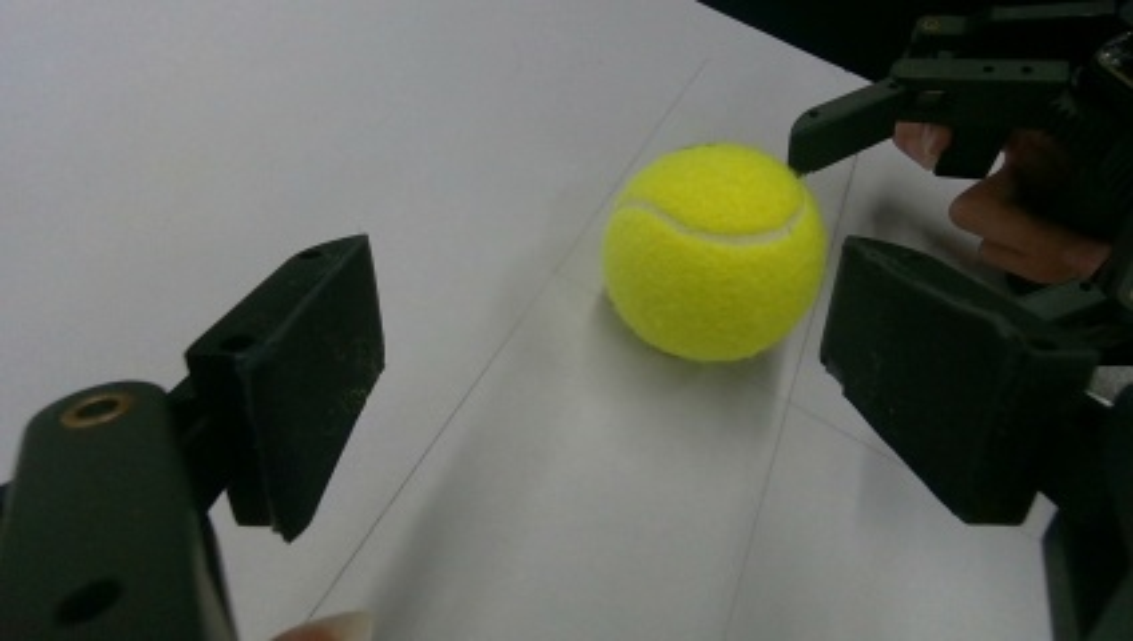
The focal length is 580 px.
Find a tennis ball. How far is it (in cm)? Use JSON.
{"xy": [714, 244], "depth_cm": 15.1}
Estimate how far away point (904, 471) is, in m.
0.193
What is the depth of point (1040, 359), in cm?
6.6
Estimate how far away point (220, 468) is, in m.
0.072
